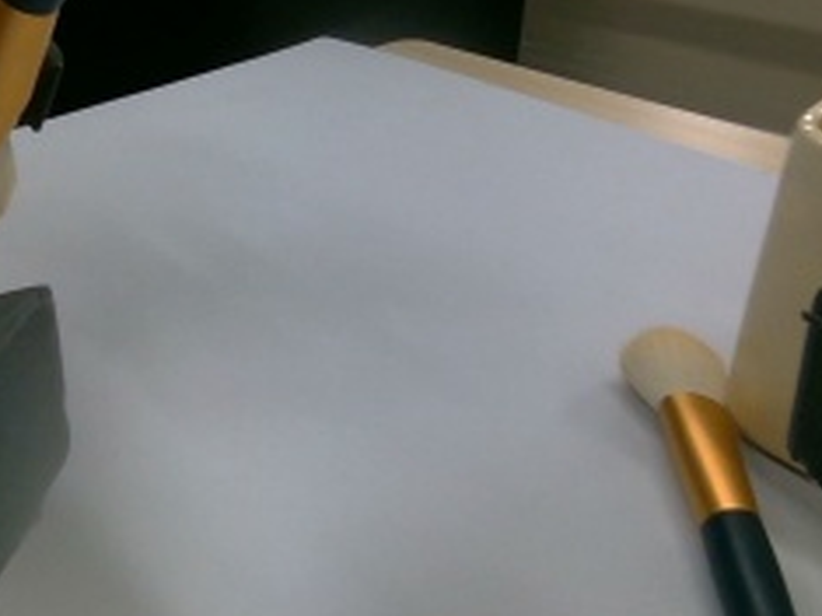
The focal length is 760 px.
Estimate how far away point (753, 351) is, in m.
0.230
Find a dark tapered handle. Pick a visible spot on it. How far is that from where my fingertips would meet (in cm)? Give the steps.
Where the fingertips would meet: pixel (419, 305), depth ~ 11.2 cm
Dark tapered handle: pixel (739, 547), depth ~ 20.0 cm
Forward = object depth - fingertip depth = 20.0 - 11.2 = 8.8 cm
Right of the fingertips ~ 9.2 cm
Down from the fingertips ~ 6.9 cm
Straight-line distance = sqrt(forward**2 + right**2 + down**2) = sqrt(8.8**2 + 9.2**2 + 6.9**2) = 14.5 cm
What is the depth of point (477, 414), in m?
0.268
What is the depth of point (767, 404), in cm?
23.1
